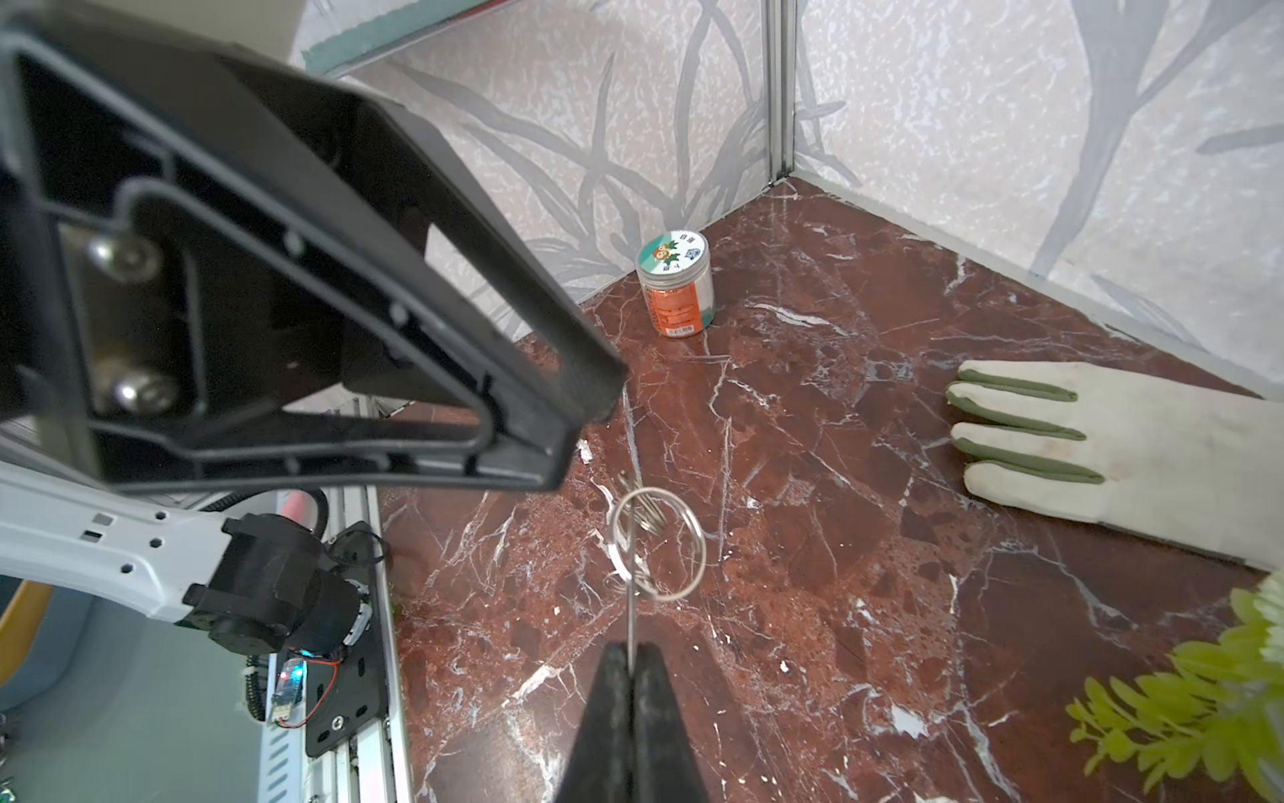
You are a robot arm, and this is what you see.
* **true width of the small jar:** 8 cm
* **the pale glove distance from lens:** 33 cm
